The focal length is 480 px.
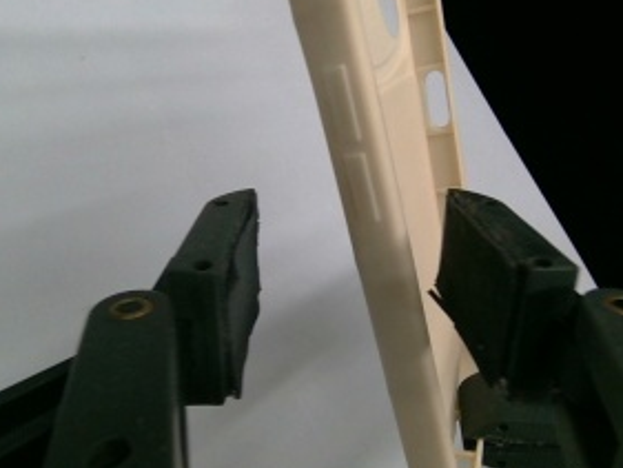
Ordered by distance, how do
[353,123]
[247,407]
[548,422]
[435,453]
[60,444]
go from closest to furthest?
[60,444] < [353,123] < [435,453] < [548,422] < [247,407]

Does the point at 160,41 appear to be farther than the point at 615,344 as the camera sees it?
Yes

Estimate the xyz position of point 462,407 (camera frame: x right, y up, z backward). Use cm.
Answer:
(4.9, -5.7, -15.6)

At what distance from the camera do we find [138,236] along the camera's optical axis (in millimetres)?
210

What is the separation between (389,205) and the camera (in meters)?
0.087

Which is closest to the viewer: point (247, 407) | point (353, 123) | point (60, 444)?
point (60, 444)

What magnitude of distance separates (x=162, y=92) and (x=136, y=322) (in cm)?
20.5

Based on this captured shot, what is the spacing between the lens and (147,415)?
0.053 m

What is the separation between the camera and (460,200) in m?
0.098

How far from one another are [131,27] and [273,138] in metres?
0.095

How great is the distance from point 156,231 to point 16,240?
5.4cm

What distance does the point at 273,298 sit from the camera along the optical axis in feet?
0.800

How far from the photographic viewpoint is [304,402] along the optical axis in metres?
0.231

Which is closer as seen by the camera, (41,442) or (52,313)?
(41,442)

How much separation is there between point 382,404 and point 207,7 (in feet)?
0.835

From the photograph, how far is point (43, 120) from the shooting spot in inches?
7.98

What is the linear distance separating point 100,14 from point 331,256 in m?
0.175

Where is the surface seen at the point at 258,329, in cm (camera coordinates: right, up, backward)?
(-2.5, -4.5, -23.0)

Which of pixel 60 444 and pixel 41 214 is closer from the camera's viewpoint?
pixel 60 444

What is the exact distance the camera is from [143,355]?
0.063 meters

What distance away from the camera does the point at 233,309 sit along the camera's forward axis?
0.082m

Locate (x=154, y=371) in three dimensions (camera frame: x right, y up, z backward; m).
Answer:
(-0.019, -0.017, -0.060)

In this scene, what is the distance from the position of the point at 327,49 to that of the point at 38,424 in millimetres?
73
